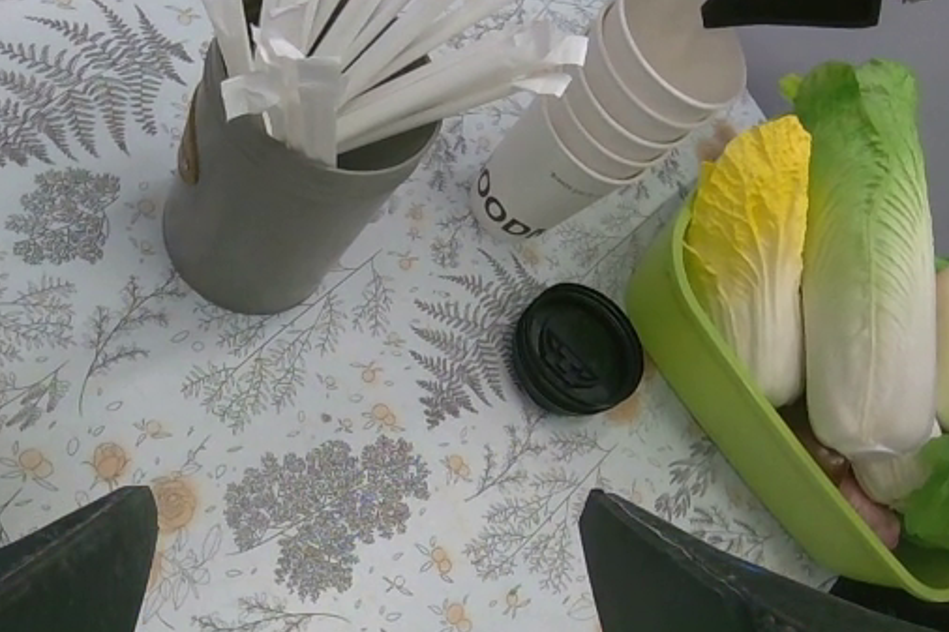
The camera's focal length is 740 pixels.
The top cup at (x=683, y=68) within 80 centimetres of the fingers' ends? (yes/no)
yes
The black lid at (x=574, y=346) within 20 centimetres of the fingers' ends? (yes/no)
no
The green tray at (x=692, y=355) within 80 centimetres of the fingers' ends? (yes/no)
yes
